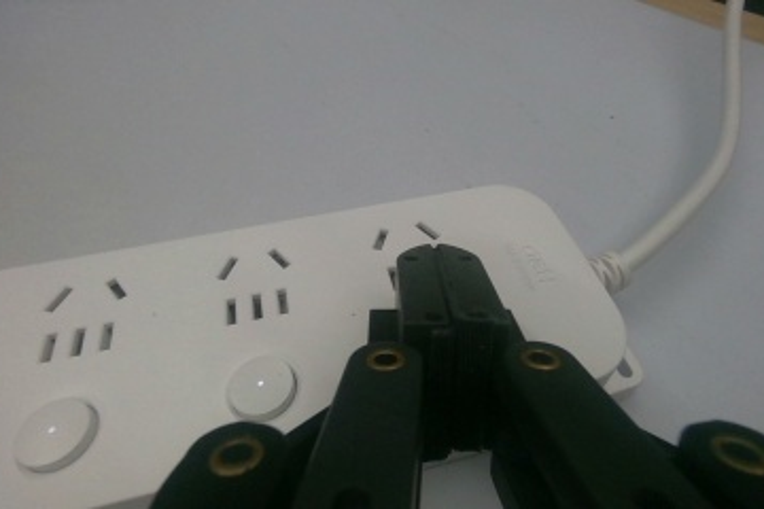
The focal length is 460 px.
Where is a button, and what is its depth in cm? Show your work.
Pixel: (264, 387)
Edge pixels: (237, 415), (288, 364)
Apparent size = √((288 - 237)² + (415 - 364)²) = 72 px
Actual size ≈ 1.5 cm
Distance from the camera = focal length × actual size / apparent size = 460 × 1.5 / 72 = 9.6 cm
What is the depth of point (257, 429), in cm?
6.1
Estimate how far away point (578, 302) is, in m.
0.116
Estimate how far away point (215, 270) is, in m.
0.123
